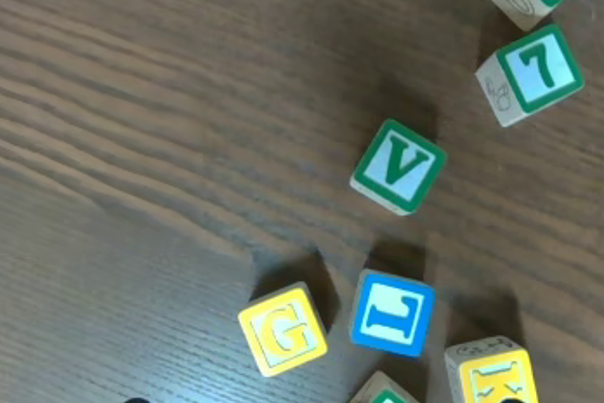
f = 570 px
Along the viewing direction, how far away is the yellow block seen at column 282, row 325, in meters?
0.237 m.

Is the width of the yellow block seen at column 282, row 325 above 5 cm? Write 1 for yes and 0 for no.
0

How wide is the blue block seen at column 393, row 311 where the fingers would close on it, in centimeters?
3.1 cm.

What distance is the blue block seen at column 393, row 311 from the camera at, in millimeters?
236 mm.

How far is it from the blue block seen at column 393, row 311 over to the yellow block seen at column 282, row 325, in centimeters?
4.7 cm.

